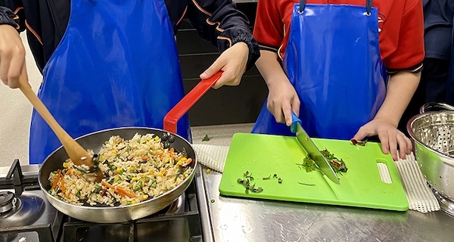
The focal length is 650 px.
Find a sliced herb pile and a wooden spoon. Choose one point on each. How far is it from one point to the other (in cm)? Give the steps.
Sliced herb pile: pixel (331, 159), depth ≈ 145.2 cm
Wooden spoon: pixel (60, 132), depth ≈ 126.5 cm
Gap across the image ≈ 56.0 cm
Depth gap = 145.2 − 126.5 = 18.7 cm
Distance = √(gap across the image² + depth gap²) = √(56.0² + 18.7²) = 59.0 cm
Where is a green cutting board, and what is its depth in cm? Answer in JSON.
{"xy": [322, 187], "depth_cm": 136.9}
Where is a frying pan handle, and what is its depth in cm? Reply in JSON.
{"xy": [188, 102], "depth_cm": 138.2}
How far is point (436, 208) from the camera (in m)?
1.336
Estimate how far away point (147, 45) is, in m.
1.534
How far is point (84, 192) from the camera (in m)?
1.282
